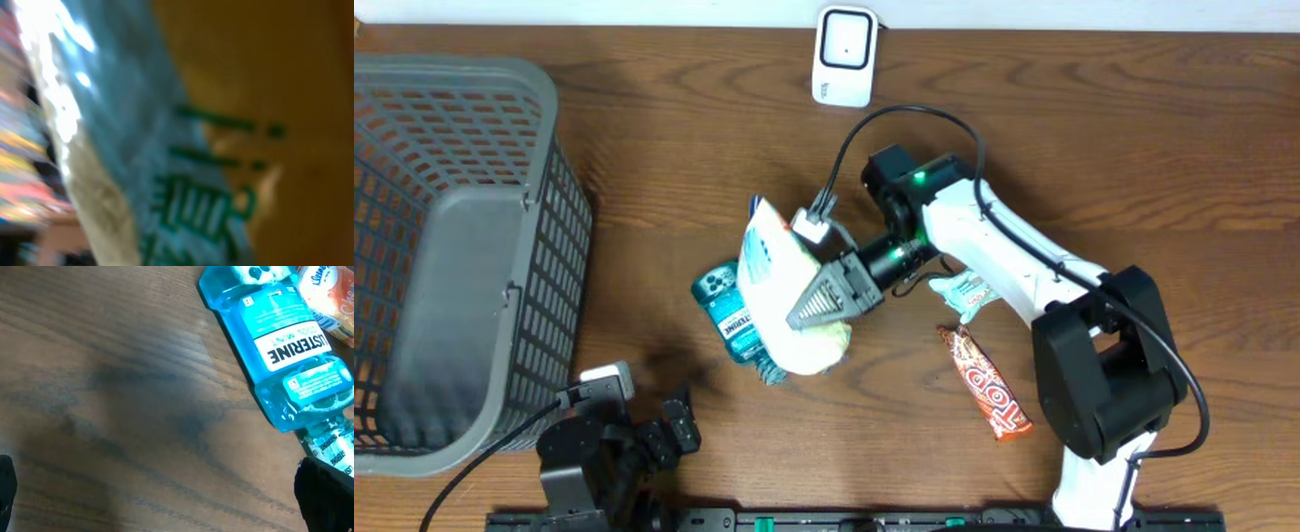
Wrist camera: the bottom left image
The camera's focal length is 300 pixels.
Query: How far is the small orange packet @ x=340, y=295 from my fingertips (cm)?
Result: 22.9
